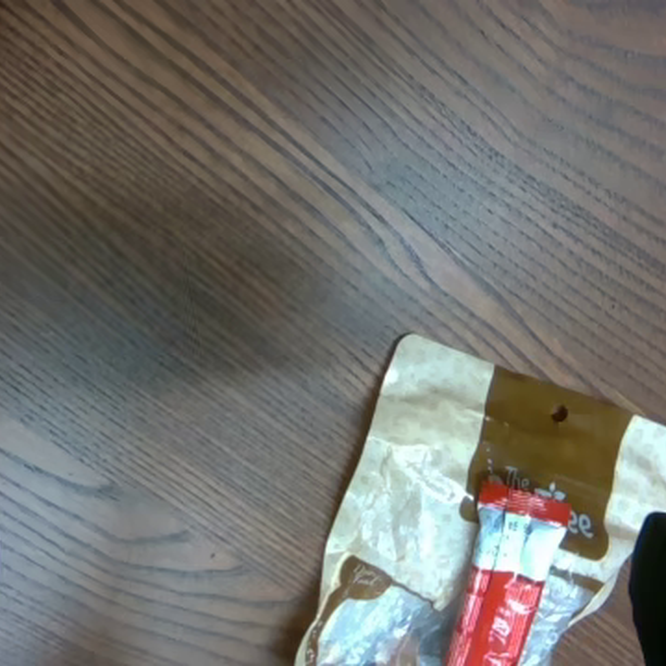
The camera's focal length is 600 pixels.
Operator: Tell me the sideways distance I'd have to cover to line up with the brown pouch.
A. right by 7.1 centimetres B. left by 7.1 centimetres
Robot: A
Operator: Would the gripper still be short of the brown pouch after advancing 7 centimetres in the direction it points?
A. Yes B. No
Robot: A
